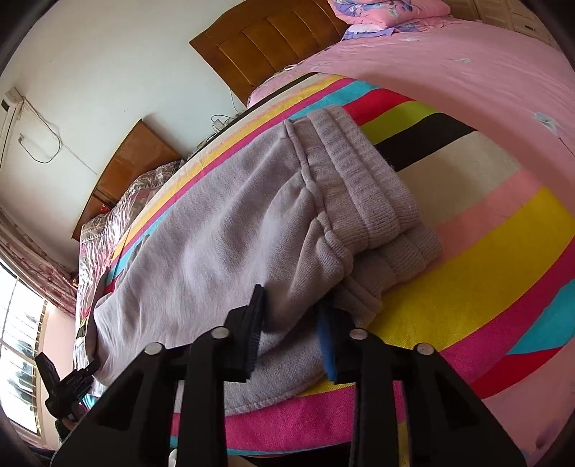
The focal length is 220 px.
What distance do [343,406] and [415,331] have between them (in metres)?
0.060

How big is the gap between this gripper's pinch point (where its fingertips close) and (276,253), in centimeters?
2.9

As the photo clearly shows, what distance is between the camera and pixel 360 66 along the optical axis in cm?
54.3

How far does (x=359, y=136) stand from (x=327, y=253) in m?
0.107

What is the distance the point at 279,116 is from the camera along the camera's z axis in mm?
337

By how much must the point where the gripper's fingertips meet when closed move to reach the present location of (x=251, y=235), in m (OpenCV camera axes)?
(-0.029, -0.039, 0.037)

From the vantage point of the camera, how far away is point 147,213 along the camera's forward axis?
505mm

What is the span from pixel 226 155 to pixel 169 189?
0.217 meters

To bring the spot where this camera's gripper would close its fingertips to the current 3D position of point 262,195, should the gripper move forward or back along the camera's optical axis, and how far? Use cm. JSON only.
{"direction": "forward", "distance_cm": 4.3}

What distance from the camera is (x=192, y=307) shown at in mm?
176

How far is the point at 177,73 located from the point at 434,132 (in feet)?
5.277

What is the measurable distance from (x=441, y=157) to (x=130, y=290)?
0.368 meters

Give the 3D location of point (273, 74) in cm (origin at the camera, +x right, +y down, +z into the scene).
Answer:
(-9.4, -100.9, 110.1)

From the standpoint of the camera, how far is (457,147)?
133 millimetres

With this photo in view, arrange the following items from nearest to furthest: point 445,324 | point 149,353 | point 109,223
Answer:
point 149,353, point 445,324, point 109,223

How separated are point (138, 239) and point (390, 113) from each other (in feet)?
1.823

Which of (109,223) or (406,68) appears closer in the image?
(406,68)

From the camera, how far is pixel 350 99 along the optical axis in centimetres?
25.0

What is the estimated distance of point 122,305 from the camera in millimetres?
232

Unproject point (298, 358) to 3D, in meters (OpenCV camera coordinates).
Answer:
(0.005, 0.070, 0.114)

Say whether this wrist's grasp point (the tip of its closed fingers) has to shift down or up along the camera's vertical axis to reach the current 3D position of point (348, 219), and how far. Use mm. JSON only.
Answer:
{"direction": "up", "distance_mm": 46}

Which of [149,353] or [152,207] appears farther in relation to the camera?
[152,207]

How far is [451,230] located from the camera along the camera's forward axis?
113 millimetres

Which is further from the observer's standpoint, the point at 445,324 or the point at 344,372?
the point at 445,324

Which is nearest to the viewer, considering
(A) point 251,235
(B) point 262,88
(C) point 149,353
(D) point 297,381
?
(C) point 149,353

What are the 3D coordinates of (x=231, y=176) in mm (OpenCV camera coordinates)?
(-55, -60, 206)

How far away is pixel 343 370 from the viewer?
65 millimetres
